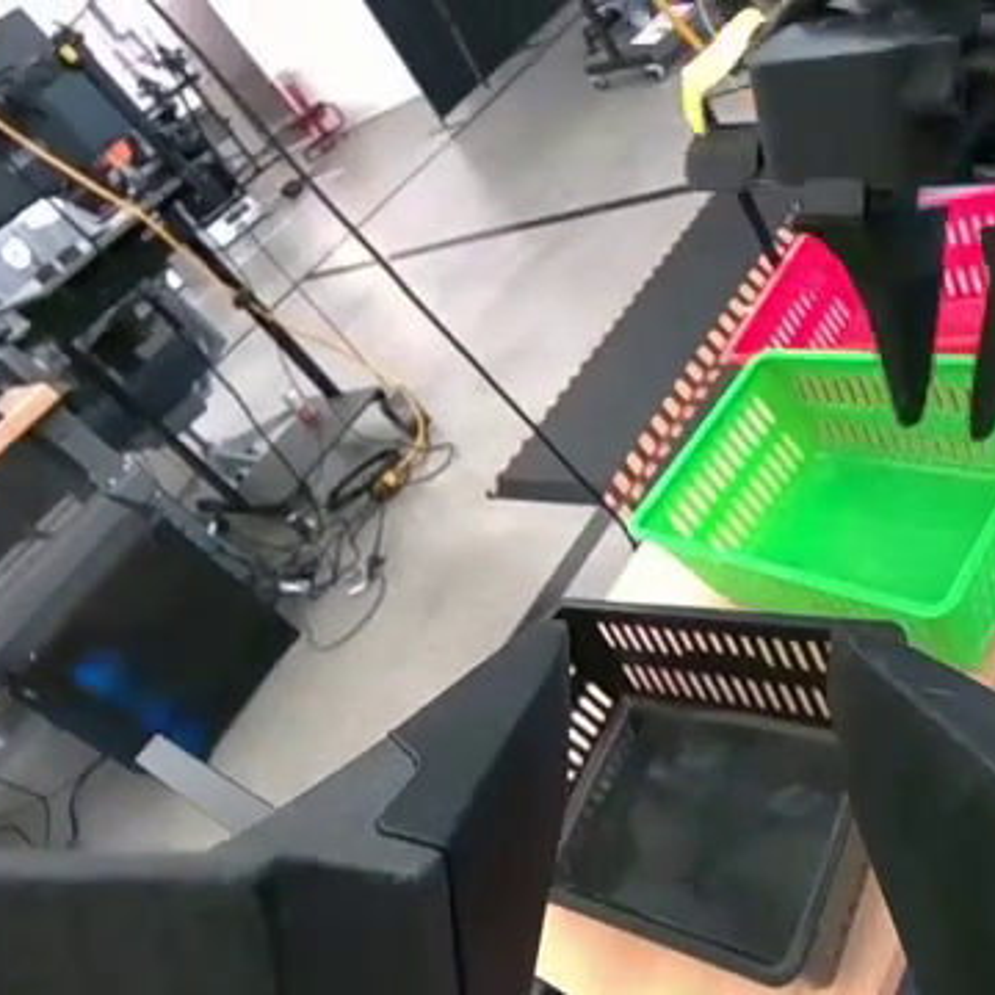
the green basket near (833, 512) lateral displacement: 83 mm to the right
TCP to the green basket near (833, 512) along tool axis: 301 mm
claw tip to the black basket near (711, 844) distance: 247 mm
